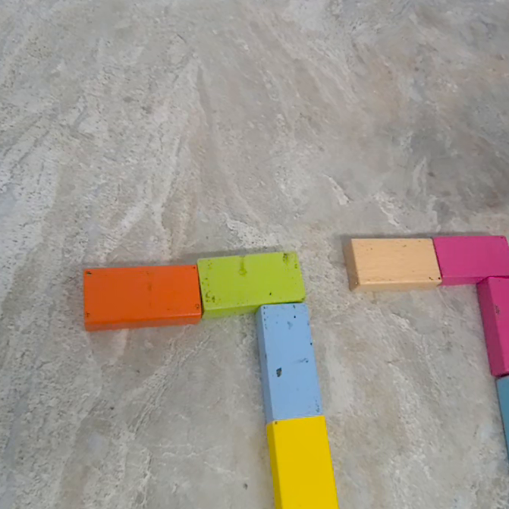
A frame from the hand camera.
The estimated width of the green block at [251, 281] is 3.1 centimeters.
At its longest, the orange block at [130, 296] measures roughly 6.1 centimeters.
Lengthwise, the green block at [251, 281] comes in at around 5.9 centimeters.
